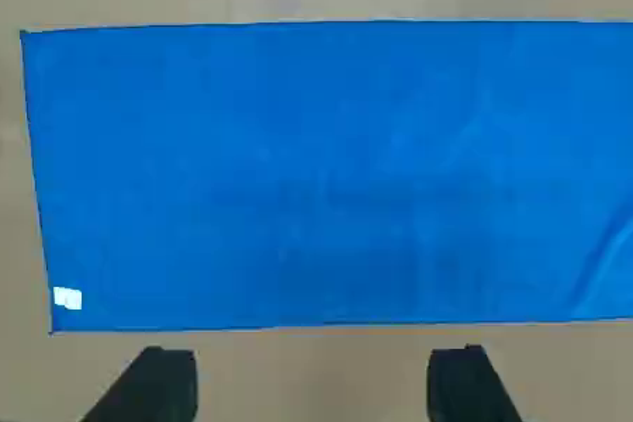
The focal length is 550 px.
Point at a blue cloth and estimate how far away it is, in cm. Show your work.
Position in the image: (379, 172)
Edges: (364, 22), (370, 322)
Apparent size = √((370 − 364)² + (322 − 22)²) = 300 px
Real size ≈ 34.0 cm
Depth = focal length × real size ÷ apparent size = 550 × 34.0 ÷ 300 = 62.3 cm
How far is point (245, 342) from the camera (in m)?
0.647
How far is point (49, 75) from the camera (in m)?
0.577
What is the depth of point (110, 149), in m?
0.594
